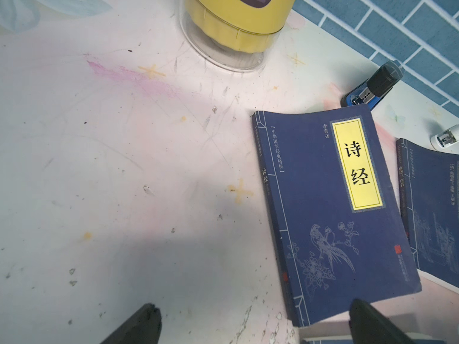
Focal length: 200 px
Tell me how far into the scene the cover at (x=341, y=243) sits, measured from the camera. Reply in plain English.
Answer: From the viewpoint of this photo, the cover at (x=341, y=243) is 18.5cm away.
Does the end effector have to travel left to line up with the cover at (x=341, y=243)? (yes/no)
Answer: No
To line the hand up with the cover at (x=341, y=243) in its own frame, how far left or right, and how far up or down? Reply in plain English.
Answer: The alignment correction needed for the cover at (x=341, y=243) in the gripper's frame is 8.0cm right and 3.6cm down.
